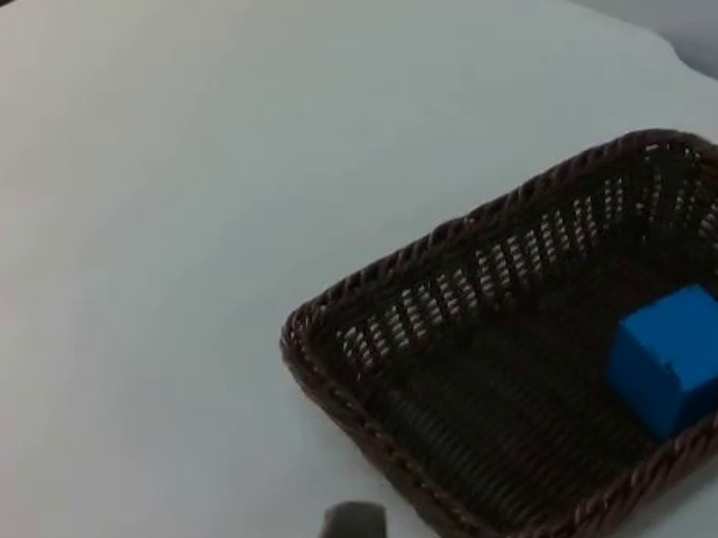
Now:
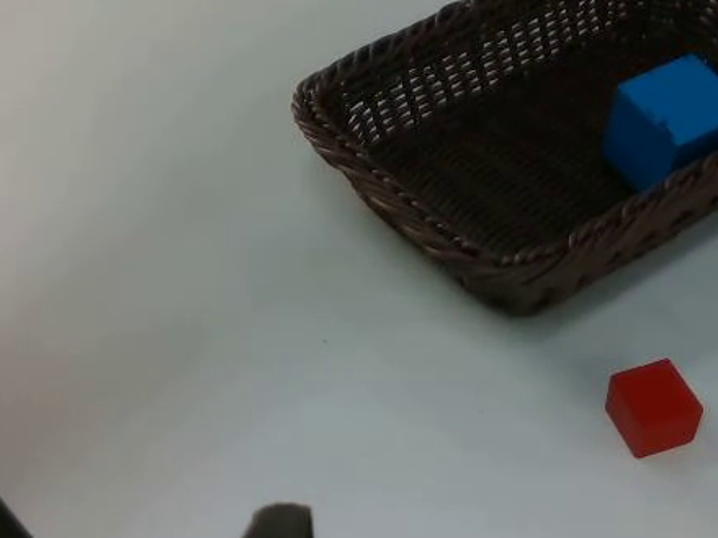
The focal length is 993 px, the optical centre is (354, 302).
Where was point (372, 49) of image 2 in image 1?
[363, 276]
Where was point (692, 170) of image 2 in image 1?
[703, 429]
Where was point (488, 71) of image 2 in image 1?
[484, 285]
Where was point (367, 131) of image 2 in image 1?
[359, 357]
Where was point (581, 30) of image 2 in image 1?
[579, 237]
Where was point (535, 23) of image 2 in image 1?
[532, 235]
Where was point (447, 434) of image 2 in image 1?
out of view
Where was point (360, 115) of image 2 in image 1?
[353, 341]
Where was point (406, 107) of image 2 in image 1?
[400, 327]
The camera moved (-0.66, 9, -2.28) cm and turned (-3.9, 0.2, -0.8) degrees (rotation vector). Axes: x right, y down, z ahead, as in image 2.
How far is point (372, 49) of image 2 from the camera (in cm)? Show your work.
Same point in image 1: (363, 276)
Lens distortion: small
Corrected for the turn = (363, 276) rotated by (3.9, -0.2, 0.8) degrees = (360, 208)
Disparity in y = 208 - 49 = 159 px
Pixels from centre = 208 - 302 = -94 px
Depth = (focal length * move down - pixels from centre * move ahead) / disparity = (993 * 9 - (-94) * (-2.28)) / 159 = (8937 - 214.32) / 159 = 8722.68 / 159 = 54.9 cm
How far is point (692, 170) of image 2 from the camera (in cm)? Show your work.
Same point in image 1: (703, 429)
Lens distortion: small
Corrected for the turn = (703, 429) rotated by (3.9, -0.2, 0.8) degrees = (696, 365)
Disparity in y = 365 - 170 = 195 px
Pixels from centre = 365 - 302 = 63 px
Depth = (focal length * move down - pixels from centre * move ahead) / disparity = (993 * 9 - 63 * (-2.28)) / 195 = (8937 - (-143.64)) / 195 = 9080.64 / 195 = 46.6 cm
